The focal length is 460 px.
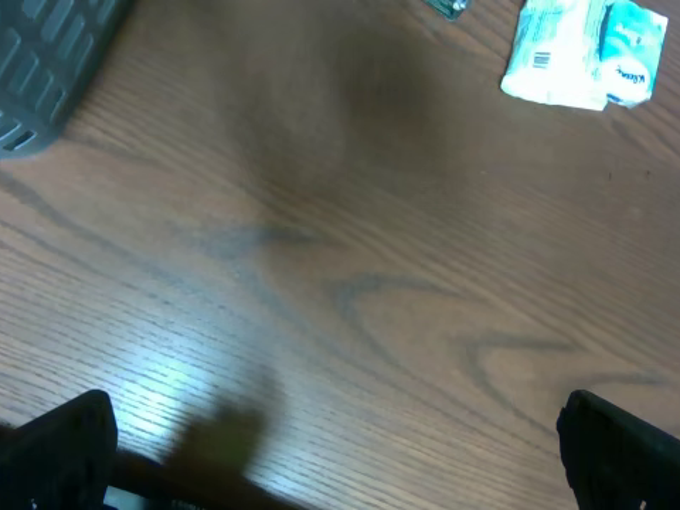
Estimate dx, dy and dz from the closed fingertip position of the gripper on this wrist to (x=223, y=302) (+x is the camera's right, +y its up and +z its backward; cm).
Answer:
(-8.0, 0.1, -22.6)

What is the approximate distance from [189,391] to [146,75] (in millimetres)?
221

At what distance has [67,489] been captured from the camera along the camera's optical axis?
81 mm

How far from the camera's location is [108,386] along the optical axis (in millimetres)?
302

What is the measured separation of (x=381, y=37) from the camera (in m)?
0.356

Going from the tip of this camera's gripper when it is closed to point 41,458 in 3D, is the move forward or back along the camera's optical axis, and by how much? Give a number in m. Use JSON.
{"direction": "back", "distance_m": 0.023}

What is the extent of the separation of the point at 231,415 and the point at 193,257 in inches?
4.48

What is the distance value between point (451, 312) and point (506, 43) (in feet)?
0.744

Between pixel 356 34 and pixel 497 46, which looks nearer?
pixel 356 34

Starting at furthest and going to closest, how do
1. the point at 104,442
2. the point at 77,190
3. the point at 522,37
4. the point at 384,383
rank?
the point at 522,37
the point at 384,383
the point at 77,190
the point at 104,442

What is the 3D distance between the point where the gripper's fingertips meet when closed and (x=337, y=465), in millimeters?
267

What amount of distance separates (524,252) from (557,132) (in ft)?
0.351

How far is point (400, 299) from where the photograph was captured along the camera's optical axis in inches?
13.79

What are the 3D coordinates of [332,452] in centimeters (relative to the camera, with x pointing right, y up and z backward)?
(-0.6, -14.4, -33.3)

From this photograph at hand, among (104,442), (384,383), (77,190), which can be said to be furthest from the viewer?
(384,383)

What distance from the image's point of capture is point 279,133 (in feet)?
1.100

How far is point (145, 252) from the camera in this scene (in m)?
0.311

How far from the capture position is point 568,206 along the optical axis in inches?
15.24

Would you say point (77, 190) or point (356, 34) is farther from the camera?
point (356, 34)

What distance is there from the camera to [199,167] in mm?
322

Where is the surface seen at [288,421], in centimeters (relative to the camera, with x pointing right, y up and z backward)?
(-3.7, -11.9, -32.7)

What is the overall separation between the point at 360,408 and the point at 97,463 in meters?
0.269

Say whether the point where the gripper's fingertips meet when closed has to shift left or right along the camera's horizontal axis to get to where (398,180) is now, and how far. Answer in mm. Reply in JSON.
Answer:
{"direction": "right", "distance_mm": 47}

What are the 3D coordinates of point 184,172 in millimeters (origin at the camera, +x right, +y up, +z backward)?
(-109, 58, -319)

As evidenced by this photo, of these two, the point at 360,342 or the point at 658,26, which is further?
the point at 658,26

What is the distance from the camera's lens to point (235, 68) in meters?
0.330

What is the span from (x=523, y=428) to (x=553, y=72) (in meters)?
0.281
